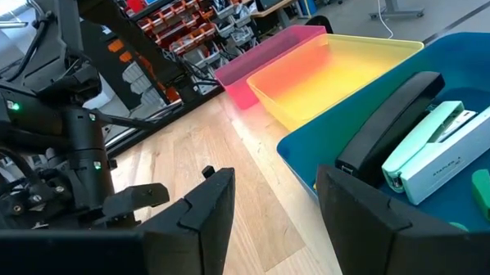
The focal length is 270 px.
Give the along-axis distance from the fingertip plane to the green stapler remover at x=487, y=191. Answer: 7.3 centimeters
Give the along-axis distance from the fingertip plane to the black stapler at x=388, y=128. Answer: 14.9 centimeters
Give the along-axis distance from the fingertip plane to the mint stapler at x=441, y=144. Answer: 11.9 centimeters
Does the mint stapler at x=441, y=144 sit on the left-hand side of the gripper in this picture? Answer: no
How far sideways must you move the gripper to be aligned with the green stapler remover at x=487, y=191? Answer: right: 16.9 centimeters
For the black stapler at x=388, y=128, what's the left/right correction for the gripper? Answer: right: 12.7 centimeters
How big a vertical shift, in the tool frame, aims the gripper at the green stapler remover at x=487, y=191? Answer: down: 5.7 centimeters
